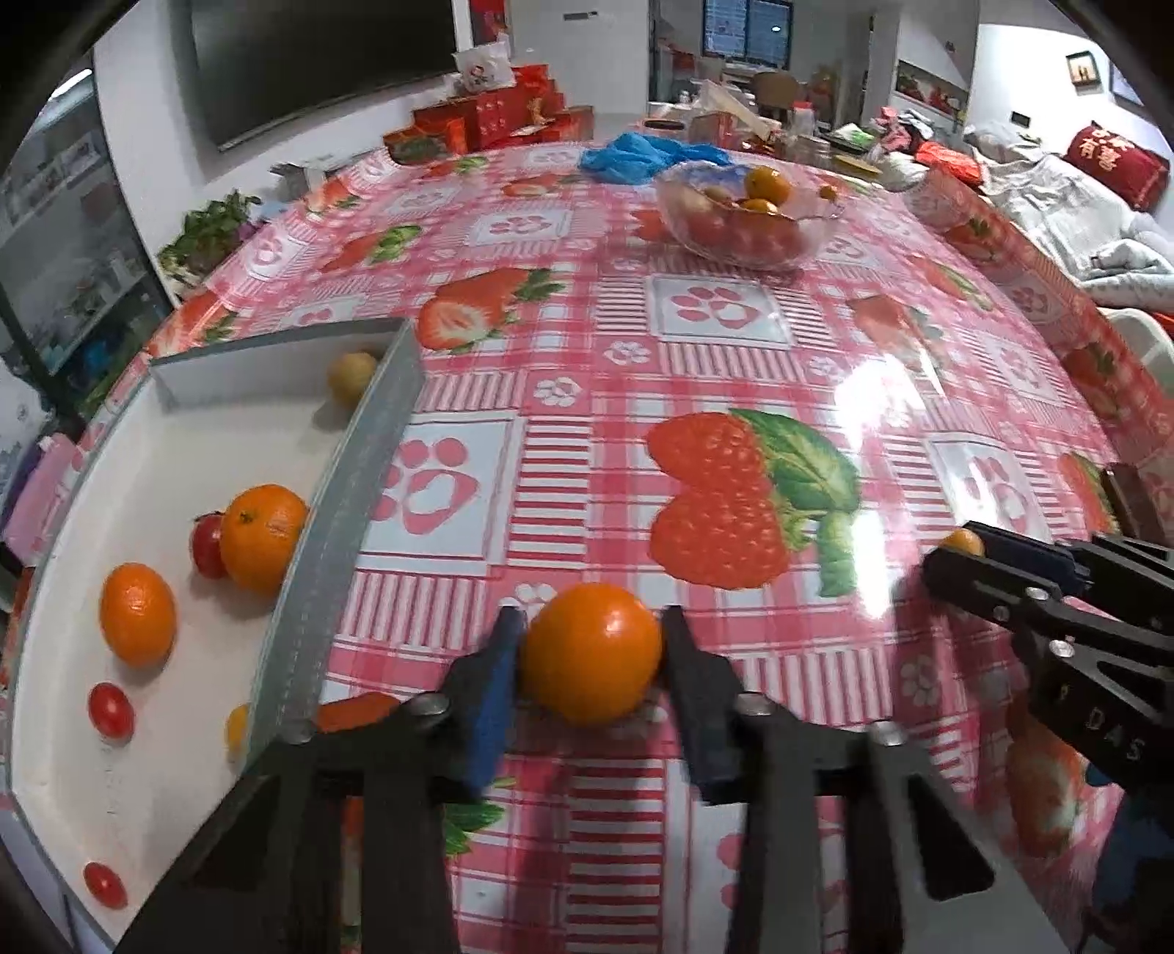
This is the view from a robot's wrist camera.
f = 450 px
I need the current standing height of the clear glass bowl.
5.0 cm
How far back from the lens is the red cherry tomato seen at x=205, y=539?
11.9 cm
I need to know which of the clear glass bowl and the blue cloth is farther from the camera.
the blue cloth
